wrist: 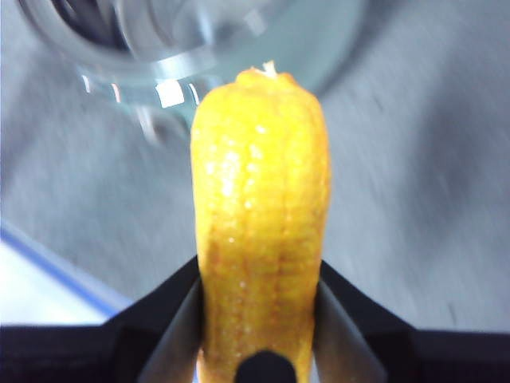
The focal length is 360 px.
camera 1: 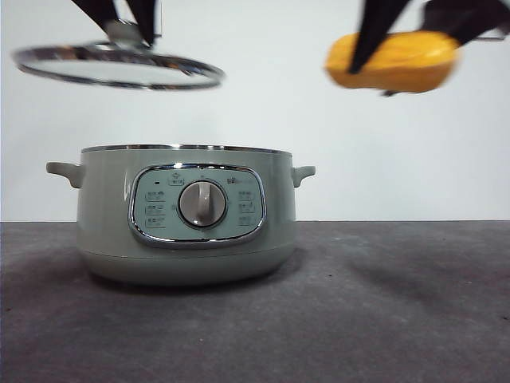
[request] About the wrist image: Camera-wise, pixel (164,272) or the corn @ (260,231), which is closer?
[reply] the corn @ (260,231)
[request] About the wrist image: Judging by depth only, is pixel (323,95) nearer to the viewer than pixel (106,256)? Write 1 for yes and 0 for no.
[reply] 1
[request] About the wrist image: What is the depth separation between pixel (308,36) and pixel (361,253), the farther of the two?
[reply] about 6.7 cm
